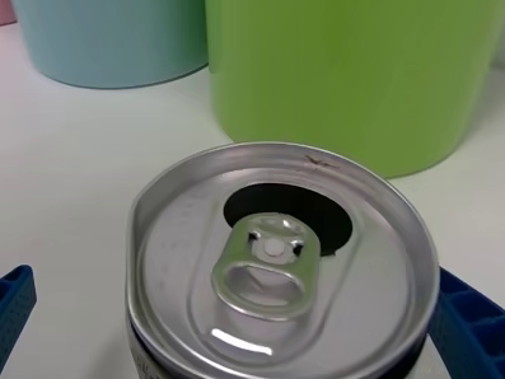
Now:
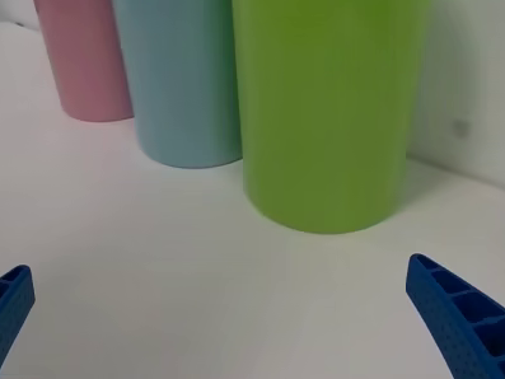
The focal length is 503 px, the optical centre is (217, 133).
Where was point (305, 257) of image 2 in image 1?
hidden
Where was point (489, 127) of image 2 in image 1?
out of view
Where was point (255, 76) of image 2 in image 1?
out of view
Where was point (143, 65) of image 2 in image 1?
out of view
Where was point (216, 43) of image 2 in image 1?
out of view
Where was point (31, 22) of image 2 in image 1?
out of view
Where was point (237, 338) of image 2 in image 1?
out of view
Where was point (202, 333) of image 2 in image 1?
out of view
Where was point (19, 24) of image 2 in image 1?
out of view
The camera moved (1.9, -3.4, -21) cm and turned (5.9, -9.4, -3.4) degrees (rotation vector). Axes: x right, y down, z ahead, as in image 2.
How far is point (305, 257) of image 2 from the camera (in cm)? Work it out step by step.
Same point in image 1: hidden, so can't triangulate
Estimated depth ≈ 41.1 cm
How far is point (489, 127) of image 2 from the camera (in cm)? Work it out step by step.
Same point in image 1: out of view, so can't triangulate
Estimated depth ≈ 46.0 cm
